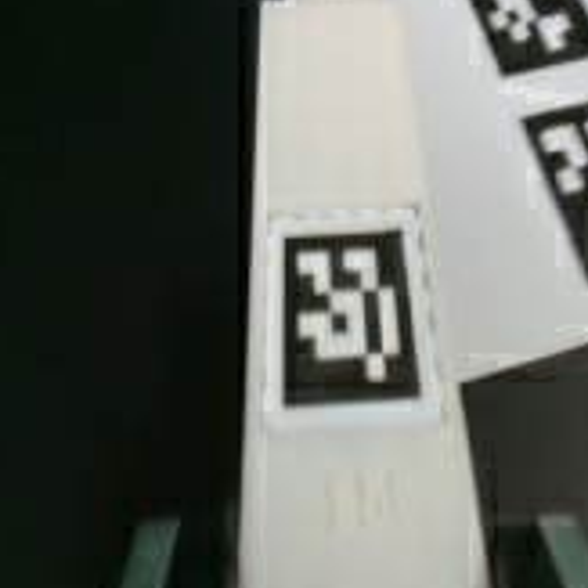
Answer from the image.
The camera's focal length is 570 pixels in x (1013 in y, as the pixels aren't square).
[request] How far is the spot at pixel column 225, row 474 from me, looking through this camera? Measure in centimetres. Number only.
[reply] 15.1
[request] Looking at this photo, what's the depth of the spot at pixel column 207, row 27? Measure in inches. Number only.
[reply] 9.0
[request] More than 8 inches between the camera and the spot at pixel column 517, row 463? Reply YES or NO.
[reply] NO.
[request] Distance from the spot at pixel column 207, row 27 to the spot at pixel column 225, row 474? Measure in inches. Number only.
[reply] 4.7
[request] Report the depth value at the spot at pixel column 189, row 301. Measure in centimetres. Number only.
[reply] 17.4
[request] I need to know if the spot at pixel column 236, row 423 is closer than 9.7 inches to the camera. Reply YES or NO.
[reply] YES.
